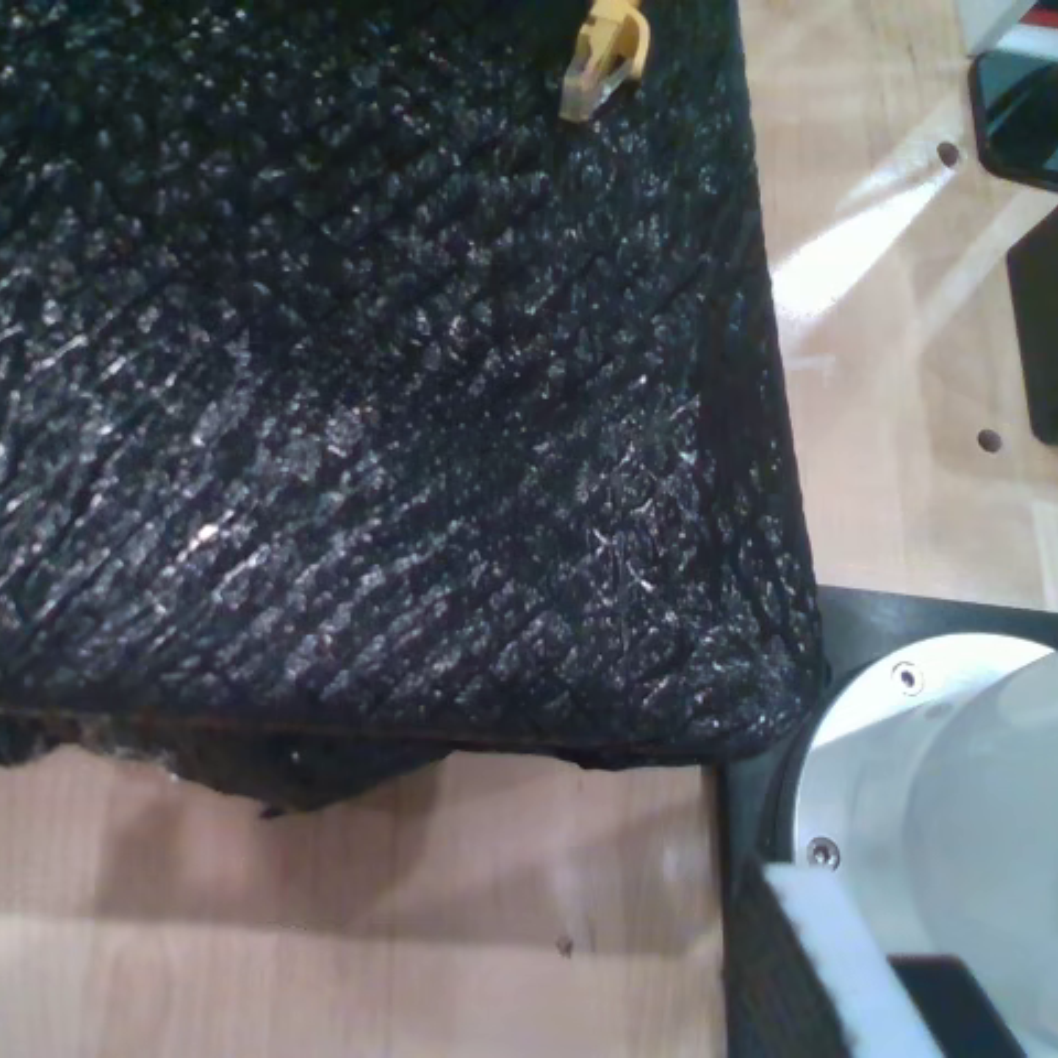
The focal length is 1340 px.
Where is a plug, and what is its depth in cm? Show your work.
Pixel: (602, 62)
Opposite edges: (573, 52), (643, 73)
Size in pixels = sqrt((643 - 573)^2 + (73 - 52)^2) = 73 px
Real size: about 1.6 cm
Depth = focal length * real size / size in pixels = 1340 * 1.6 / 73 = 29.4 cm
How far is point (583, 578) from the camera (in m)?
0.248
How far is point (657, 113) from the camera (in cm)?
29.9
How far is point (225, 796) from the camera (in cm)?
32.1
